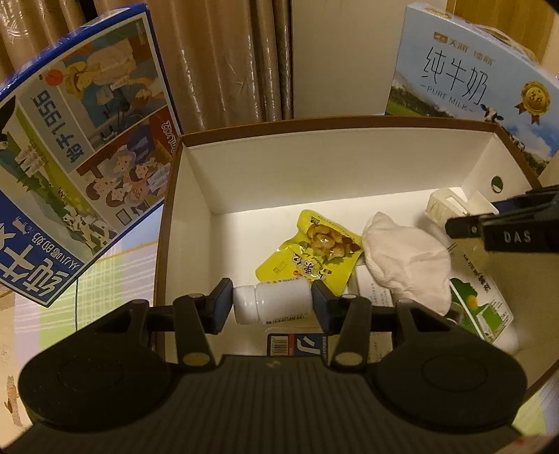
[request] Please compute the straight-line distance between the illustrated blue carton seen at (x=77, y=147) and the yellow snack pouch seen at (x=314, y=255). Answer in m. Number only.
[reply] 0.243
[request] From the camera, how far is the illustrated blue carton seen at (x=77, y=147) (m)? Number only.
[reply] 0.175
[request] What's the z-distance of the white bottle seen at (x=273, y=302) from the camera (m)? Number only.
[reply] 0.139
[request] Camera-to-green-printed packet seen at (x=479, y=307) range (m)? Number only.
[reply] 0.185
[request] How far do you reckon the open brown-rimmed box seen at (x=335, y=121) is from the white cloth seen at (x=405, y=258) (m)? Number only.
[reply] 0.129
